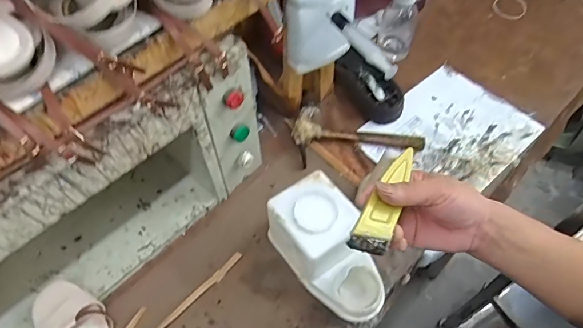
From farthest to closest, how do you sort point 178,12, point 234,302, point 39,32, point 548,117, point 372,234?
point 548,117, point 234,302, point 178,12, point 39,32, point 372,234

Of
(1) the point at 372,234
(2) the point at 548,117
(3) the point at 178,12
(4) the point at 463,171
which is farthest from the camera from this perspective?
(2) the point at 548,117

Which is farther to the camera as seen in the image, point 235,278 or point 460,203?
point 235,278

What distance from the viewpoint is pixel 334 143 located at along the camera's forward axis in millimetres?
785

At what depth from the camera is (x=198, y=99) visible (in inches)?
20.76

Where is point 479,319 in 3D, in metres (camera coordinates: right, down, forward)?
(0.486, 0.403, 1.090)

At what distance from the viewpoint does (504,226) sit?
0.40 metres

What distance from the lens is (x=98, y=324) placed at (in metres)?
0.61

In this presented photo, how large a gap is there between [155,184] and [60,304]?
0.24m

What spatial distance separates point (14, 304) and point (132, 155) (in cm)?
34.0

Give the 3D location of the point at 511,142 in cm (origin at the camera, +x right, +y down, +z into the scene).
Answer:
(41.0, -4.1, 78.3)

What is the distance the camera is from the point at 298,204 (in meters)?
0.59

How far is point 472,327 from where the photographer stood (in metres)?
1.10

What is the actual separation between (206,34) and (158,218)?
1.113 feet

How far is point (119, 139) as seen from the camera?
474 millimetres

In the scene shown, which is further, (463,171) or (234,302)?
(463,171)

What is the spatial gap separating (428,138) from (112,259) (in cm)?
58.3

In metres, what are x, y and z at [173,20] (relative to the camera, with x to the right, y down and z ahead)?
(-0.133, -0.162, 0.473)

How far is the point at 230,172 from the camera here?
0.70 m

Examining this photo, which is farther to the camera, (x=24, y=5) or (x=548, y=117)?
(x=548, y=117)

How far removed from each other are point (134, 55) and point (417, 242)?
13.99 inches

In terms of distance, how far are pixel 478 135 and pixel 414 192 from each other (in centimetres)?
48.3

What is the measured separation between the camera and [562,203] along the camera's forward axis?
4.942 feet
